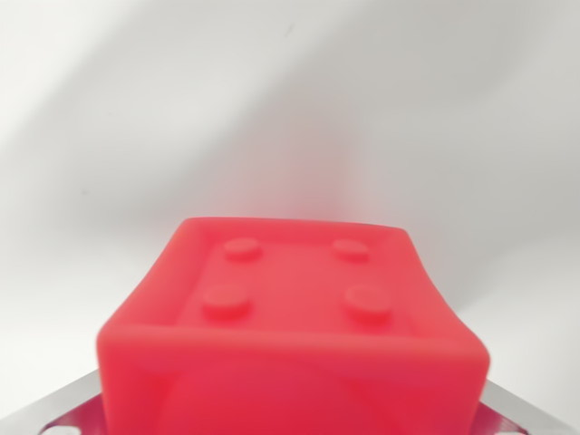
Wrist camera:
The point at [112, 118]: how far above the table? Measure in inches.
It's 0.0 inches up.
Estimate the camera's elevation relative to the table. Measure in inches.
The camera is at 4.8 inches.
